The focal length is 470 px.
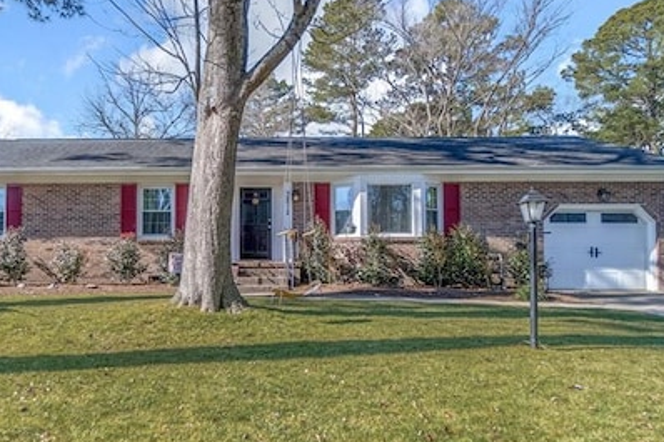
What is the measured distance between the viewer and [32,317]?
5.59 meters

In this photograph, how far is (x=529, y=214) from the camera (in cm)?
643

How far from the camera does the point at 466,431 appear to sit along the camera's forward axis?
336cm

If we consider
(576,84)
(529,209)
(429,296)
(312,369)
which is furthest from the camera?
(576,84)

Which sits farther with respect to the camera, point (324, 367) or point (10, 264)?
point (10, 264)

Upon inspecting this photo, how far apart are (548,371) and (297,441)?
9.66 ft

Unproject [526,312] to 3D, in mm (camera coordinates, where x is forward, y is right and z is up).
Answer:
(8575, 3208, -1588)

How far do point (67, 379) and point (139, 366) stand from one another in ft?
2.13

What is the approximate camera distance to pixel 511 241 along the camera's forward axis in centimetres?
1364

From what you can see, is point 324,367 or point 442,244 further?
point 442,244

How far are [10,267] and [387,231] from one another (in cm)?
1007

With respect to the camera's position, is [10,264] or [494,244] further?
[494,244]

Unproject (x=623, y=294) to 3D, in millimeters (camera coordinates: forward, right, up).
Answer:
(13217, 7185, -1916)

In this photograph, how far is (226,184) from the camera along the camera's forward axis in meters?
6.20

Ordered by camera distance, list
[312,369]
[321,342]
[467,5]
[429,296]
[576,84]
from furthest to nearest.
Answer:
[576,84]
[467,5]
[429,296]
[321,342]
[312,369]

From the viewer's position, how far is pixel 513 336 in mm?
6406

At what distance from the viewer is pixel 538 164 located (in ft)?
45.8

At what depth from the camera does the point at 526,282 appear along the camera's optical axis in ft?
41.4

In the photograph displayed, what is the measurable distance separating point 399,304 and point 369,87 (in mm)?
19587

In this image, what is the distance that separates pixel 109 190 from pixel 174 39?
6.19 metres

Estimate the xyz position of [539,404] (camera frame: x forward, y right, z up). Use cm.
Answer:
(397, 160, -147)

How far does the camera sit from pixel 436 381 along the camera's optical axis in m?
4.30

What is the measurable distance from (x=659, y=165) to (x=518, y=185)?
3.42 metres
